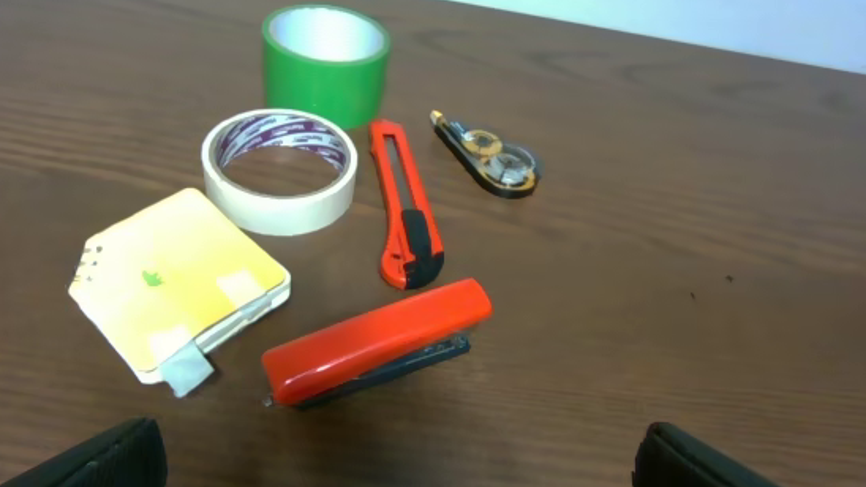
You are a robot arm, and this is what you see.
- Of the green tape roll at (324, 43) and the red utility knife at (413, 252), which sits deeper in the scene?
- The green tape roll, by depth.
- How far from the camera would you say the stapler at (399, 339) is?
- About 24 cm.
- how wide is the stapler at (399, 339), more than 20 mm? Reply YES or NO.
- YES
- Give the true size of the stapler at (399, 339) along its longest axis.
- It comes to about 11 cm.
